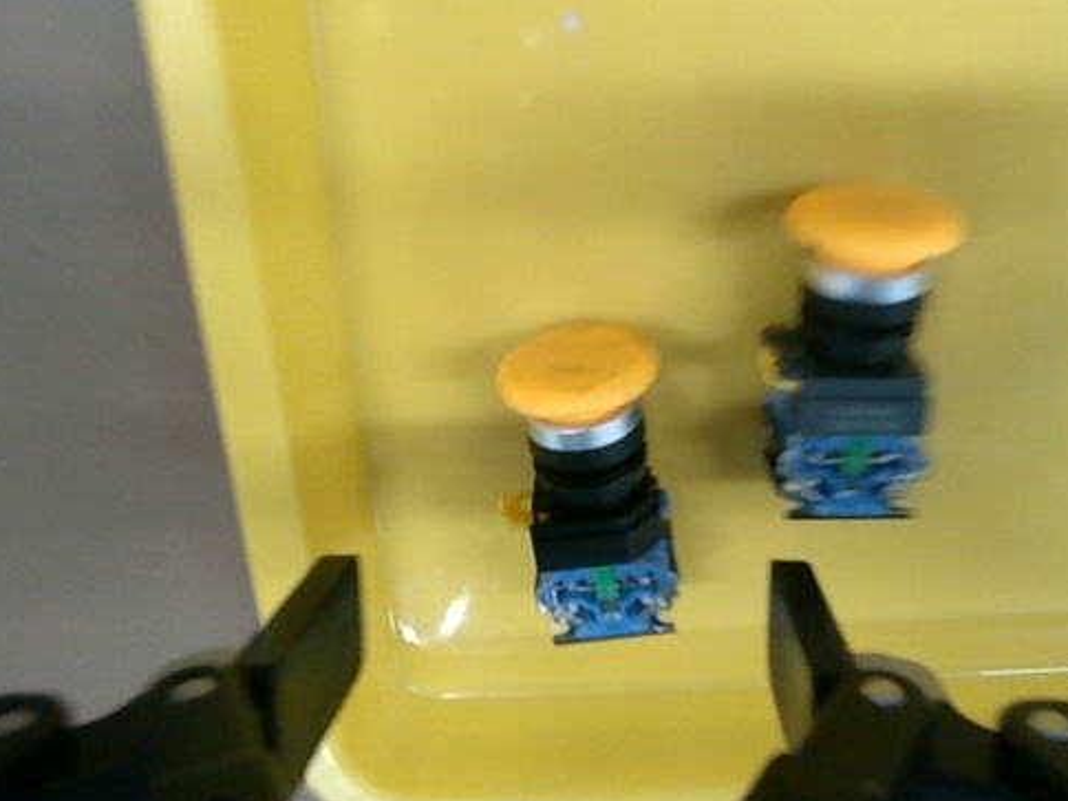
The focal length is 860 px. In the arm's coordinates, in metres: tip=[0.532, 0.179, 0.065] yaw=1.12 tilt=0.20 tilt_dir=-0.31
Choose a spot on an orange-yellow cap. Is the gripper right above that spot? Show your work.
Orange-yellow cap: at (577, 374)
Going straight down, the gripper lands at: (577, 487)
Offset right in the picture ≈ 0.000 m
Offset up in the picture ≈ 0.027 m
Picture right, in the arm's axes = (cos(yaw), sin(yaw)) = (cos(1.12), sin(1.12)) = (0.436, 0.900)
Picture up, in the arm's axes = (-sin(yaw), cos(yaw)) = (-0.900, 0.436)
Move = offset right × picture right + offset up × picture up = 0.000 × (0.436, 0.900) + 0.027 × (-0.900, 0.436) = (-0.024, 0.012) m
Target = tip + move = (0.532, 0.179) + (-0.024, 0.012) = (0.508, 0.191) m
Distance to move = √((-0.024)² + 0.012²) = 0.027 m
Lined up (within 0.02 m)? 0.027 ≥ 0.02, so no
